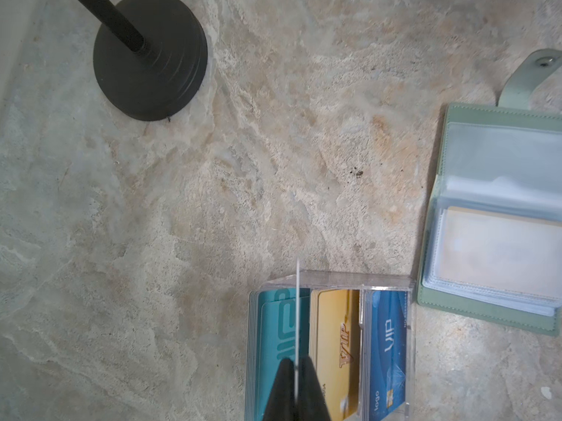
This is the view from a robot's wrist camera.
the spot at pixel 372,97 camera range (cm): 22.3
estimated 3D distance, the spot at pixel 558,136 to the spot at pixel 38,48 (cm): 50.8
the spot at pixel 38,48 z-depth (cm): 30.2
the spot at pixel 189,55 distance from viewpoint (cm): 25.0
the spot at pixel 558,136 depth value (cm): 18.6
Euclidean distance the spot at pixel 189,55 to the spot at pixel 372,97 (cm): 17.5
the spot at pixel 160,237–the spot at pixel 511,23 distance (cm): 35.6
